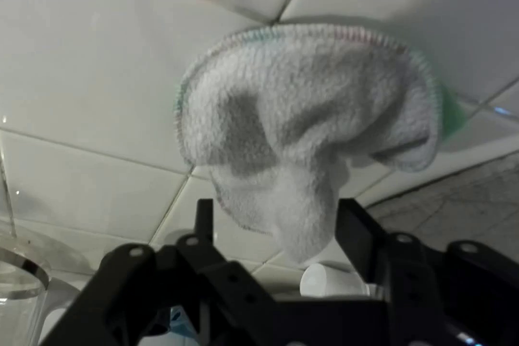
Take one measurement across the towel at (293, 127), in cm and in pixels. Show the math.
Real size ≈ 10.8 cm
Edge pixels: (215, 190), (402, 41)
Size in pixels = √((402 − 215)² + (190 − 41)²) = 239 px
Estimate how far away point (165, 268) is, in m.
0.114
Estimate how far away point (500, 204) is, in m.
0.211
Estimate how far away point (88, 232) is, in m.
0.295
